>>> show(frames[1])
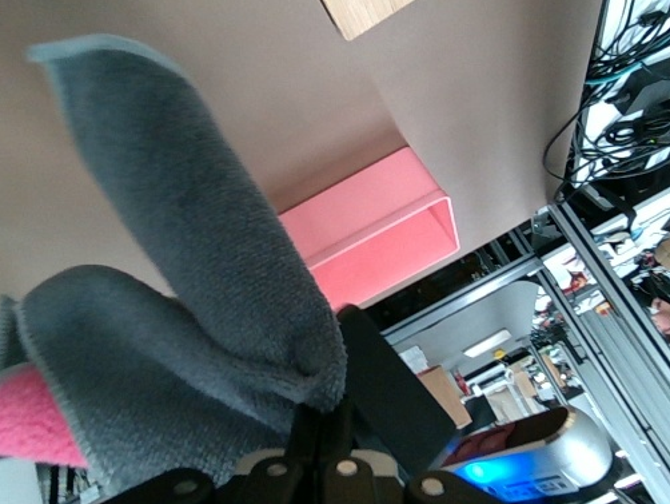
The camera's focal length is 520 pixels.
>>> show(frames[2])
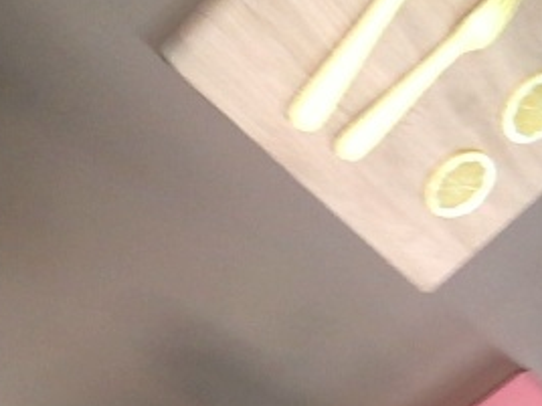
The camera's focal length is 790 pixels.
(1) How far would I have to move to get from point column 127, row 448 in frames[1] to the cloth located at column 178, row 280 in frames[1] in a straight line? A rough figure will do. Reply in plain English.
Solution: Close to 56 millimeters.
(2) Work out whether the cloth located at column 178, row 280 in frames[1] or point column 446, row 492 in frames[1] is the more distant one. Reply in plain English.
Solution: Looks like the cloth located at column 178, row 280 in frames[1].
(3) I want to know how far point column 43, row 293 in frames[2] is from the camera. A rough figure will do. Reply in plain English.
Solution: Point column 43, row 293 in frames[2] sits about 534 millimeters away.
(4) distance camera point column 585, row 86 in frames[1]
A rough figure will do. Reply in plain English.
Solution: Looks like 835 millimeters.
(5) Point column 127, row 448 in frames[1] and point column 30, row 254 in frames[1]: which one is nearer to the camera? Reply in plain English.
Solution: Point column 127, row 448 in frames[1] sits closer.
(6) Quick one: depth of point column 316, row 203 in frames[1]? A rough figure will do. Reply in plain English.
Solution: Point column 316, row 203 in frames[1] sits about 757 millimeters away.
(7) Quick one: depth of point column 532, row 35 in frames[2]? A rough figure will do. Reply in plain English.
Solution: The depth is 555 millimeters.
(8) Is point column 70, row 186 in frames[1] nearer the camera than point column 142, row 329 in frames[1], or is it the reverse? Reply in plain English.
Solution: That would be point column 142, row 329 in frames[1].
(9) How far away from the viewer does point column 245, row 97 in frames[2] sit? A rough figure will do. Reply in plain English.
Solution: Somewhere near 495 millimeters.
